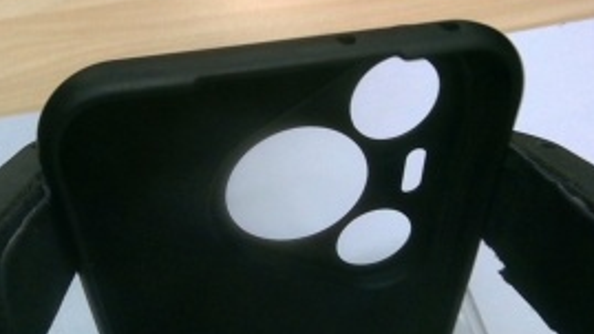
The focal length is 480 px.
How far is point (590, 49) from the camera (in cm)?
27.3
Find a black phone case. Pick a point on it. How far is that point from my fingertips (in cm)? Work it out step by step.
Where the fingertips would meet: pixel (283, 151), depth: about 11.2 cm
Black phone case: pixel (230, 308), depth: about 9.4 cm
Ahead = object depth - fingertip depth = 9.4 - 11.2 = -1.8 cm
Right of the fingertips: about -1.2 cm
Down from the fingertips: about 3.0 cm
Straight-line distance = sqrt(ahead^2 + right^2 + down^2) = sqrt((-1.8)^2 + (-1.2)^2 + 3.0^2) = 3.7 cm
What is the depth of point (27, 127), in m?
0.227
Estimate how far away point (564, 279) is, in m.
0.073
